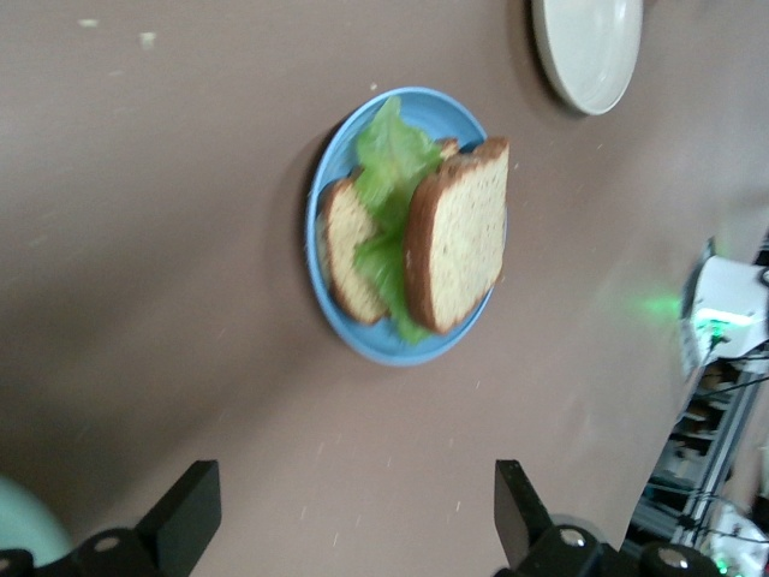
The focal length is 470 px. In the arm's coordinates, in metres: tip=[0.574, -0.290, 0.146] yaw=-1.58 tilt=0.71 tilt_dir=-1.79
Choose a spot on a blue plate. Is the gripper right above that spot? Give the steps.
Blue plate: pixel (430, 111)
Where the gripper would land: (208, 358)
Gap right in the picture ≈ 0.179 m
Gap up in the picture ≈ 0.154 m
Picture right, in the arm's axes = (cos(yaw), sin(yaw)) = (cos(-1.58), sin(-1.58)) = (-0.009, -1.000)
Picture up, in the arm's axes = (-sin(yaw), cos(yaw)) = (1.000, -0.009)
Move = gap right × picture right + gap up × picture up = 0.179 × (-0.009, -1.000) + 0.154 × (1.000, -0.009) = (0.152, -0.180) m
Goal = tip + move = (0.574, -0.290) + (0.152, -0.180) = (0.726, -0.470) m
Length of the move = √(0.152² + (-0.180)²) = 0.236 m
Lined up (within 0.02 m)? 0.236 ≥ 0.02, so no
